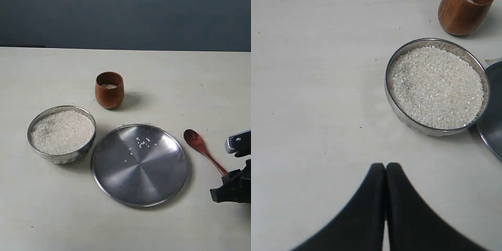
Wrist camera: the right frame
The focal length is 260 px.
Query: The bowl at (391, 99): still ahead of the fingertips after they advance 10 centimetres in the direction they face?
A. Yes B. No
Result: A
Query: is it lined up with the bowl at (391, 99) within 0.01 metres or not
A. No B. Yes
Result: A
